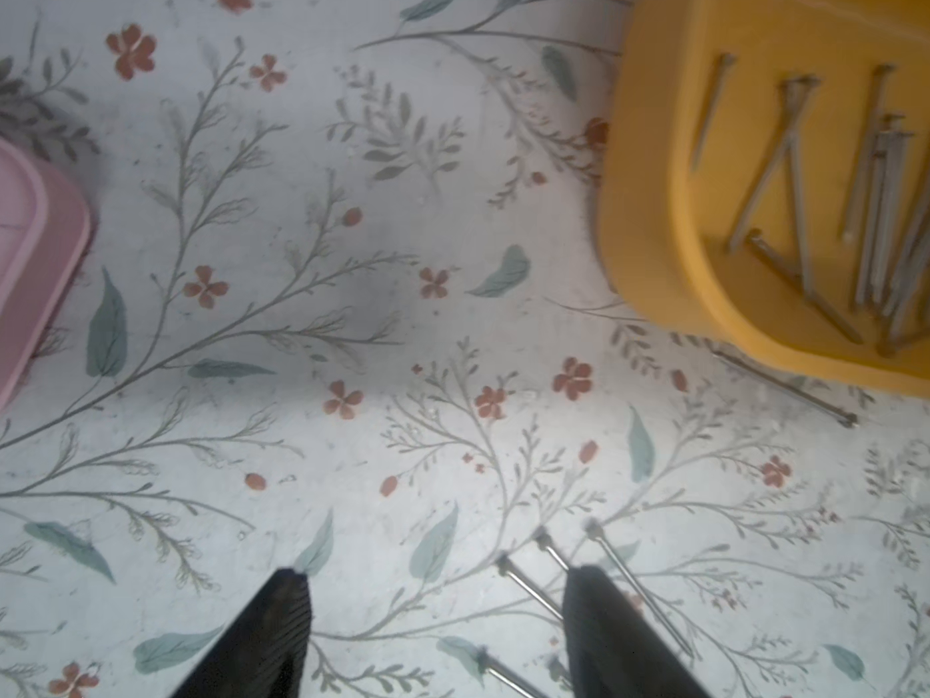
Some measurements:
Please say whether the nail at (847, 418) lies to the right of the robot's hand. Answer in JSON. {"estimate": true}
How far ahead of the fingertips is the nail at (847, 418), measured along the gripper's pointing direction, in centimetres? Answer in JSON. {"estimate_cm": 9.9}
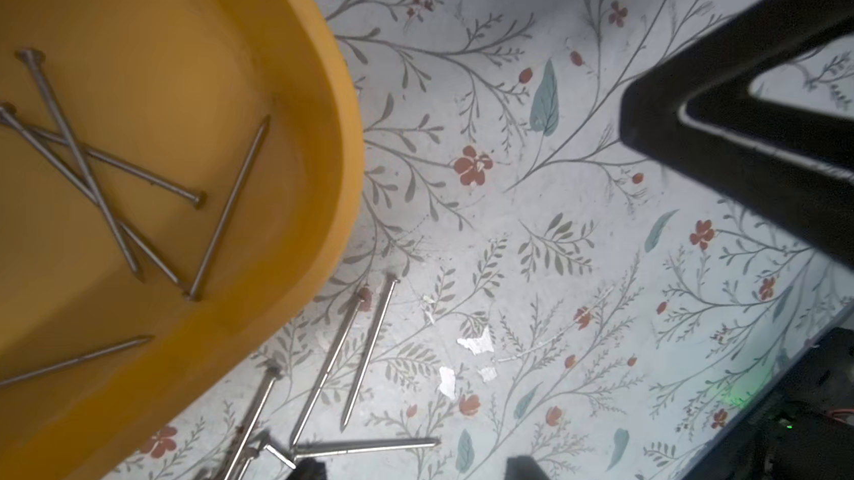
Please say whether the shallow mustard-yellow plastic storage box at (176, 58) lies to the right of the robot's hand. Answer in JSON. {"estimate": false}
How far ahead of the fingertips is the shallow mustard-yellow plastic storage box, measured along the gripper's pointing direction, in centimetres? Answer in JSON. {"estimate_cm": 8.0}
